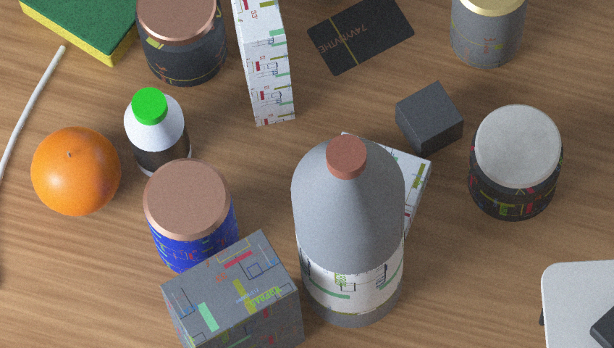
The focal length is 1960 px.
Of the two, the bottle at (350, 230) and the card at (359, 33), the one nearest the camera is the bottle.
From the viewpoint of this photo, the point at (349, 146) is 4.7 feet away.
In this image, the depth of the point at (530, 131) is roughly 5.5 feet.
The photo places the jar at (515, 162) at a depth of 5.4 feet.
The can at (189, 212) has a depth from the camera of 5.4 feet.
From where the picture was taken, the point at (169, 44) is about 5.6 feet away.
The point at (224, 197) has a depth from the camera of 5.4 feet.
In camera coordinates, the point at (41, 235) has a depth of 5.7 feet.
